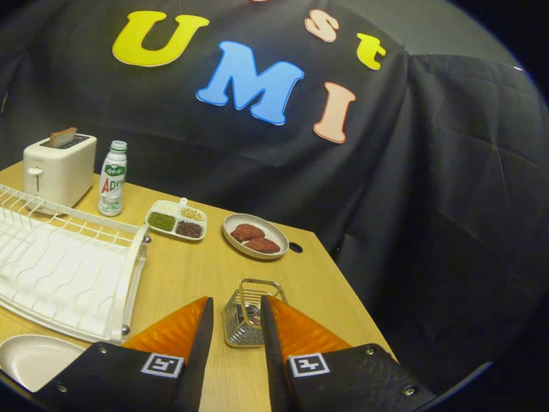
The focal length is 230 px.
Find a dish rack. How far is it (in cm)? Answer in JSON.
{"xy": [50, 259], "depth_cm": 27.7}
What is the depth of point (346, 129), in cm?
82.3
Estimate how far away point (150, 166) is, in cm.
75.7
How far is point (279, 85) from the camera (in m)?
0.708
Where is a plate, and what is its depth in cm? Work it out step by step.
Pixel: (237, 219)
Edges: (222, 224), (287, 250)
Size in the image = √((287 - 222)² + (250 - 224)²) = 70 px
Actual size ≈ 19.9 cm
Depth = focal length × actual size / size in the image = 230 × 19.9 / 70 = 65.4 cm
